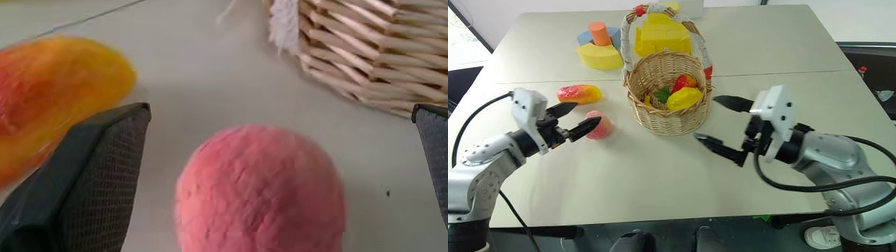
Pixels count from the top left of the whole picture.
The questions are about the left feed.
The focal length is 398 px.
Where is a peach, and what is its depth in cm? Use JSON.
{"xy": [260, 223], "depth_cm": 10.9}
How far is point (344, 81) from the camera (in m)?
0.211
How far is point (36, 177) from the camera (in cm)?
6.5
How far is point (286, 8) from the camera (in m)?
0.207
